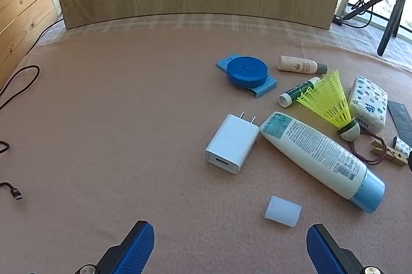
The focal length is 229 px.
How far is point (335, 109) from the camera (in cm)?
22.9
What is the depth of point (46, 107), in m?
0.238
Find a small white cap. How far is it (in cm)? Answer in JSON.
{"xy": [283, 211], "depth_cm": 19.1}
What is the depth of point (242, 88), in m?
0.267
